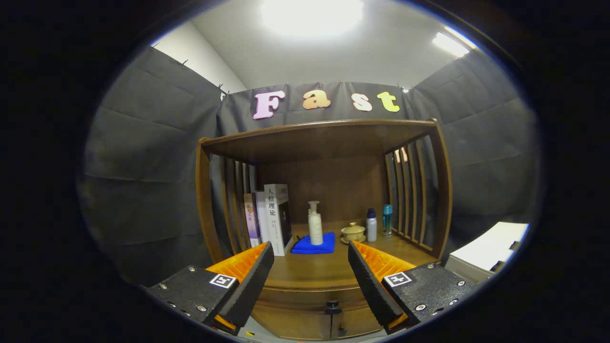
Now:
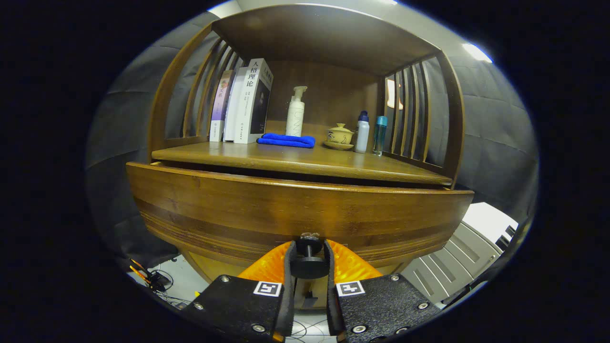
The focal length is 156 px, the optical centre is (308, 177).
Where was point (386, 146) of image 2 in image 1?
[394, 225]
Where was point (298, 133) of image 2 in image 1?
[320, 239]
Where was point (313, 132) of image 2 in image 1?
[331, 228]
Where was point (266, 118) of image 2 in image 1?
[291, 225]
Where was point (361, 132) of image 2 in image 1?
[370, 228]
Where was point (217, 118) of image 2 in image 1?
[254, 237]
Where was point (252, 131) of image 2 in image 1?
[285, 244]
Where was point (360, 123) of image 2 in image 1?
[369, 220]
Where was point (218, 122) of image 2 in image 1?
[256, 240]
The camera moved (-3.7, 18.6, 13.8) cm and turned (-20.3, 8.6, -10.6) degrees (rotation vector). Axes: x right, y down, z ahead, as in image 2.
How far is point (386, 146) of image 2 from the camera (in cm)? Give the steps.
Same point in image 1: (394, 225)
Lens distortion: too large to triangulate
Depth ≈ 46.9 cm
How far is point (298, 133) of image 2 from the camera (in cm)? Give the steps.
Same point in image 1: (320, 239)
Lens distortion: too large to triangulate
Depth ≈ 40.3 cm
